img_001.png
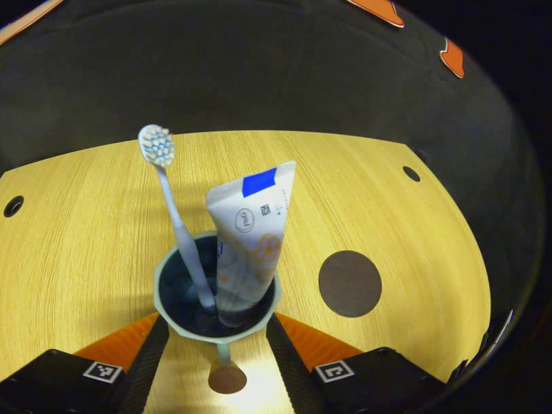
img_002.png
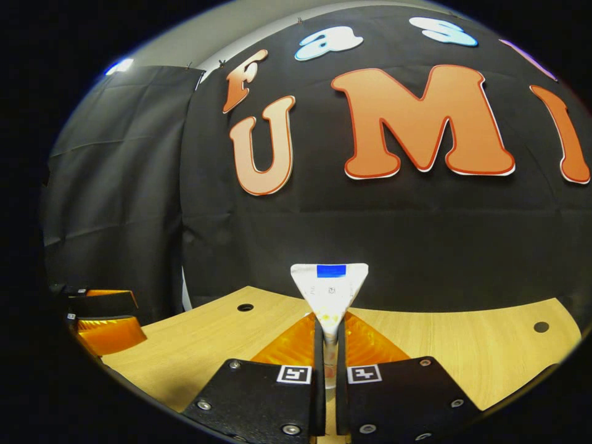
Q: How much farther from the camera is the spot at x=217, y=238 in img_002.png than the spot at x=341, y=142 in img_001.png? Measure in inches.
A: 5.2 inches.
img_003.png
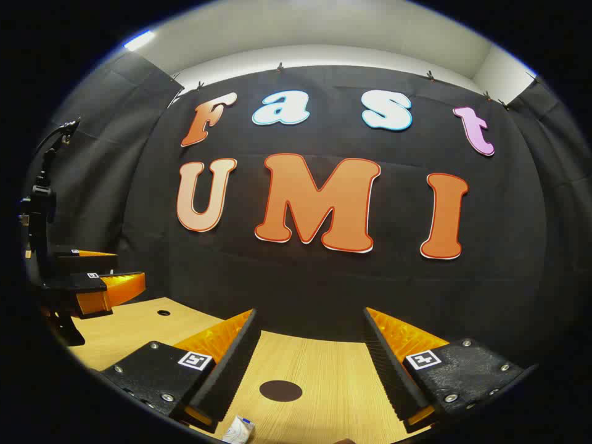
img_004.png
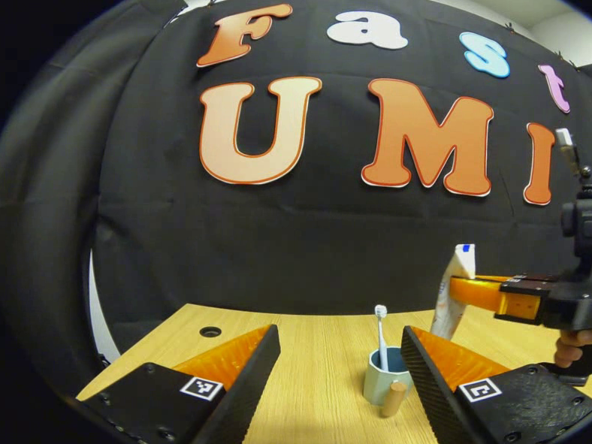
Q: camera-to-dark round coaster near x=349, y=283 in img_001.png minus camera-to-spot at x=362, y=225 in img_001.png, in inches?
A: Approximately -3.0 inches.
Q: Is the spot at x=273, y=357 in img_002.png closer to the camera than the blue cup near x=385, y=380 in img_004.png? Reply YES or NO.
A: YES.
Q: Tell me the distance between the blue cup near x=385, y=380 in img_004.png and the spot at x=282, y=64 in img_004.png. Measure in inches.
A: Approximately 32.5 inches.
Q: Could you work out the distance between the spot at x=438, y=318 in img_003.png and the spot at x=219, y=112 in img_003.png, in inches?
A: Approximately 46.8 inches.
